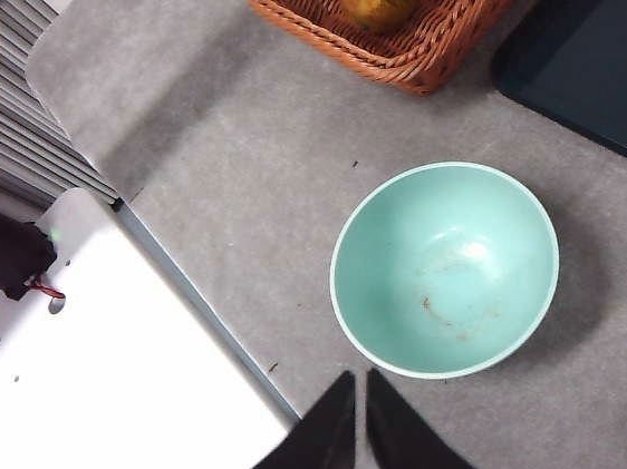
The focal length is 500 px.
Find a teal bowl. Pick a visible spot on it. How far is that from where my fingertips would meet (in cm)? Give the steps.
Where the fingertips would meet: at (362, 386), depth ≈ 12.3 cm
Teal bowl: at (443, 267), depth ≈ 31.6 cm
Ahead = object depth − fingertip depth = 31.6 − 12.3 = 19.3 cm
Right of the fingertips ≈ 5.3 cm
Down from the fingertips ≈ -2.8 cm
Straight-line distance = √(ahead² + right² + down²) = √(19.3² + 5.3² + (-2.8)²) = 20.2 cm
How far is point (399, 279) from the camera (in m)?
0.316
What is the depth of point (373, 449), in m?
0.108
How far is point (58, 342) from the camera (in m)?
0.422
